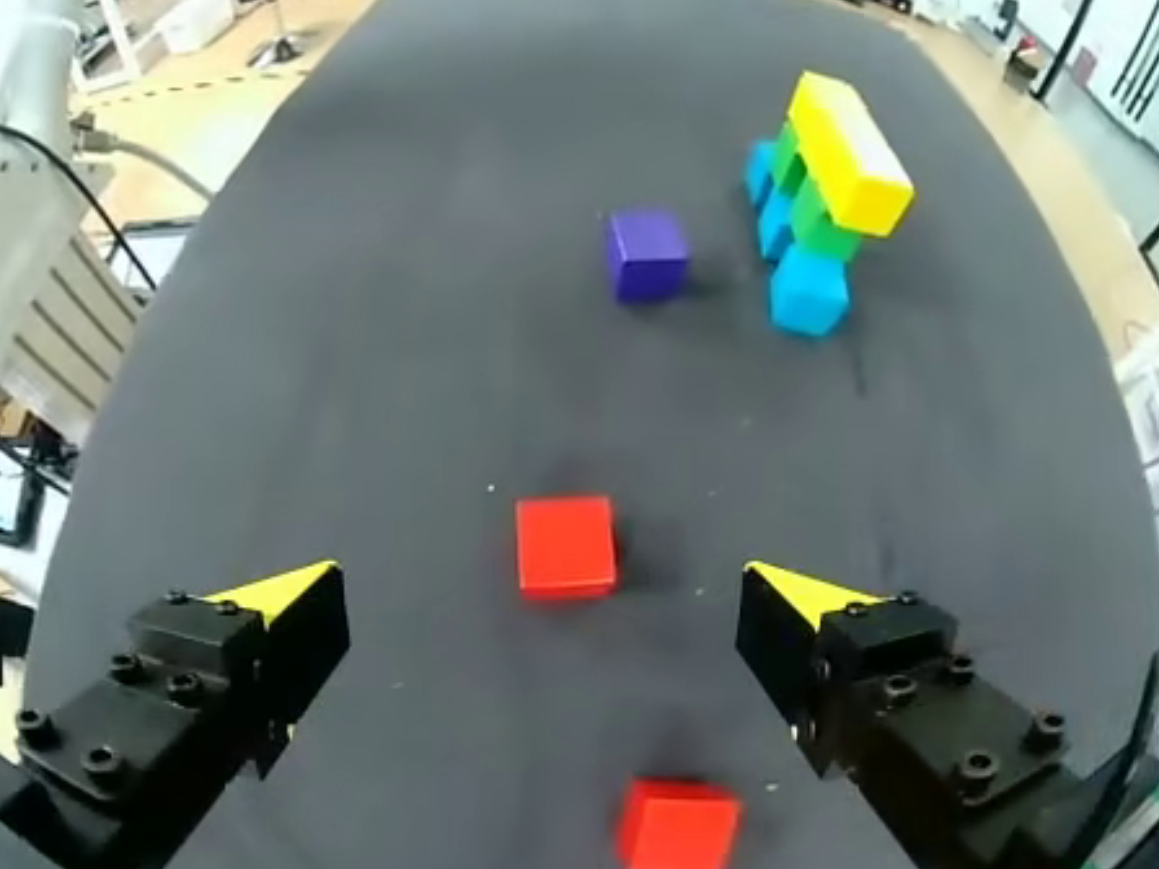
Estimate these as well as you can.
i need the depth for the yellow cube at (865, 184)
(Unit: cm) 19 centimeters from the camera.
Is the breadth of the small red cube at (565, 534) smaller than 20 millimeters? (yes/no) No.
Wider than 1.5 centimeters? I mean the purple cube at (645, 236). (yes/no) Yes.
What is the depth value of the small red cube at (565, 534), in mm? That's 171 millimeters.
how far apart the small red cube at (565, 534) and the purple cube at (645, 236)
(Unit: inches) About 5 inches.
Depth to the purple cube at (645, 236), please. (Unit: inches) Its depth is about 9 inches.
